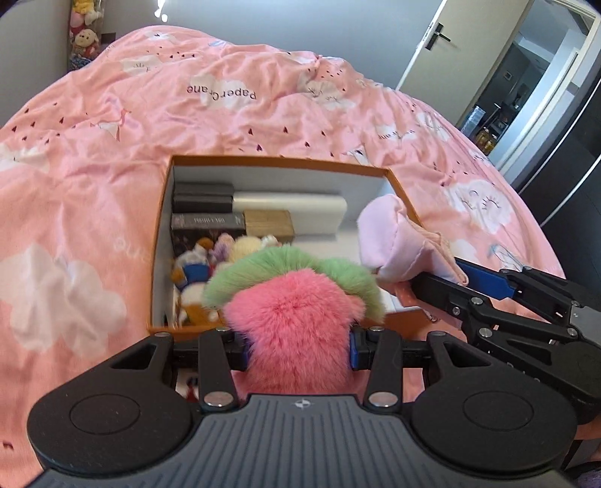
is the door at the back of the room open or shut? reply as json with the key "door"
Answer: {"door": "open"}
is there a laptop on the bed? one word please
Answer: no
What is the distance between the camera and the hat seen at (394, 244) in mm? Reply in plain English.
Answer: Its depth is about 149 mm.
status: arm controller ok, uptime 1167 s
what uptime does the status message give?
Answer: 1167 s
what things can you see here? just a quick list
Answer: a bed, a box, soft toys, a fluffy pink and green thing, robot grippers, a door
